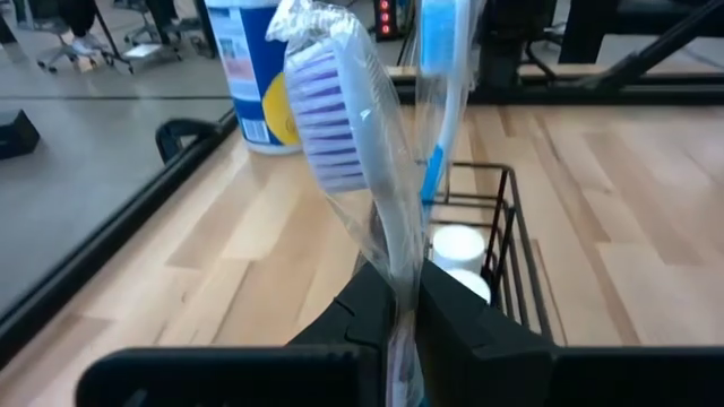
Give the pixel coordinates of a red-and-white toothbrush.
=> Not in this picture.
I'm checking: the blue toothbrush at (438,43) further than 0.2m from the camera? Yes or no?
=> No.
